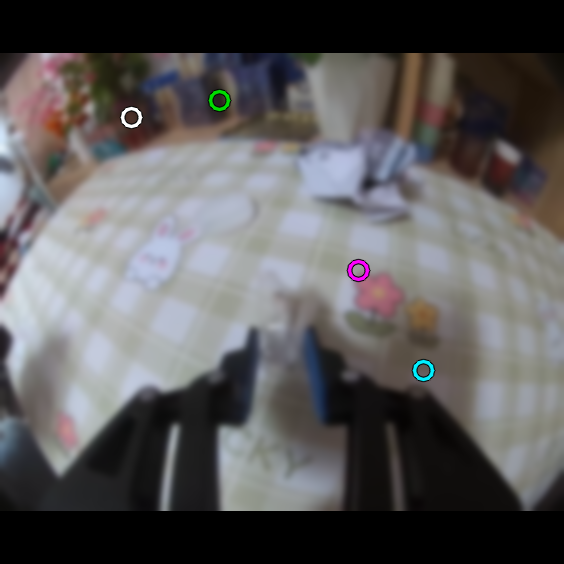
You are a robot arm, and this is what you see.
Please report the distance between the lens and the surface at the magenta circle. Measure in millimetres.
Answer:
Approx. 173 millimetres
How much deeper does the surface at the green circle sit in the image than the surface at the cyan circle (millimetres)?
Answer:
Approx. 351 millimetres
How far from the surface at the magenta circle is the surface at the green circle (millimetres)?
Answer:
Approx. 648 millimetres
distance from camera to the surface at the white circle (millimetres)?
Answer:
Approx. 440 millimetres
